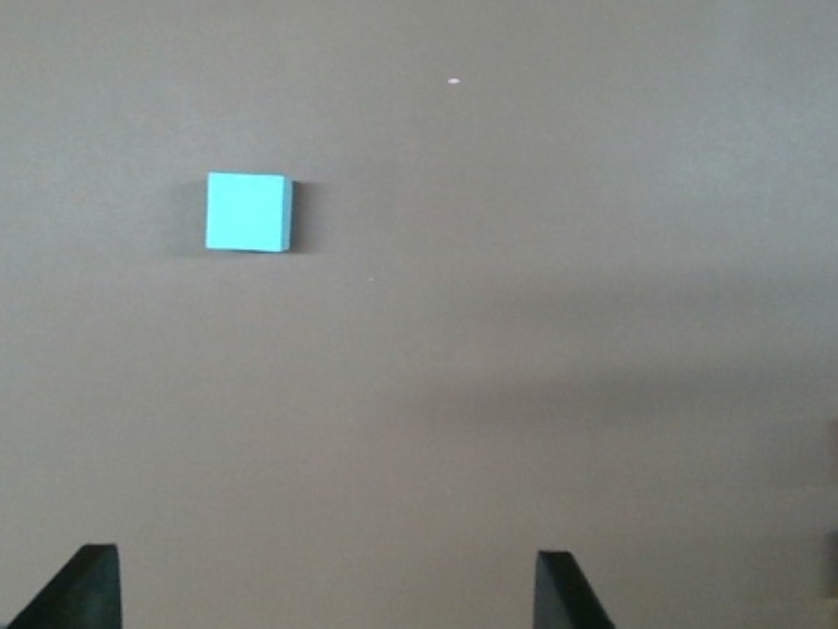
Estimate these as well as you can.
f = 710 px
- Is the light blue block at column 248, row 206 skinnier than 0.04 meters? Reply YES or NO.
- NO.
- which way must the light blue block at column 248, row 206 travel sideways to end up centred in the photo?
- Right.
